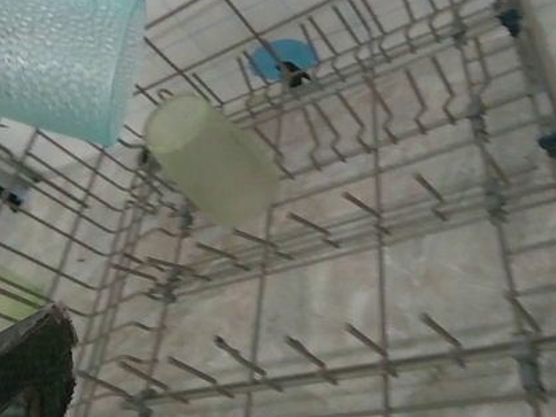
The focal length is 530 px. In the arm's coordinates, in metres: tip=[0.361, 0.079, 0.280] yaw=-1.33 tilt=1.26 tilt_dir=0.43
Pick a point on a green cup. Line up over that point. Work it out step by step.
Green cup: at (215, 157)
Where the gripper would land: below the picture
Gap right in the picture: about -0.182 m
Gap up in the picture: about 0.237 m
Picture right, in the arm's axes = (cos(yaw), sin(yaw)) = (cos(-1.33), sin(-1.33)) = (0.238, -0.971)
Picture up, in the arm's axes = (-sin(yaw), cos(yaw)) = (0.971, 0.238)
Move = gap right * picture right + gap up * picture up = -0.182 * (0.238, -0.971) + 0.237 * (0.971, 0.238) = (0.187, 0.233) m
New position = tip + move = (0.361, 0.079) + (0.187, 0.233) = (0.548, 0.312) m
Length of the move = sqrt(0.187^2 + 0.233^2) = 0.299 m
Lined up before the move (within 0.02 m)? 0.299 >= 0.02, so no
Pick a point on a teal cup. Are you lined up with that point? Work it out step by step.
Teal cup: at (30, 50)
Where the gripper would land: below the picture
Gap right in the picture: about -0.124 m
Gap up in the picture: about 0.137 m
Picture right, in the arm's axes = (cos(yaw), sin(yaw)) = (cos(-1.33), sin(-1.33)) = (0.238, -0.971)
Picture up, in the arm's axes = (-sin(yaw), cos(yaw)) = (0.971, 0.238)
Move = gap right * picture right + gap up * picture up = -0.124 * (0.238, -0.971) + 0.137 * (0.971, 0.238) = (0.104, 0.153) m
New position = tip + move = (0.361, 0.079) + (0.104, 0.153) = (0.465, 0.232) m
Length of the move = sqrt(0.104^2 + 0.153^2) = 0.185 m
Lined up (within 0.02 m)? 0.185 >= 0.02, so no
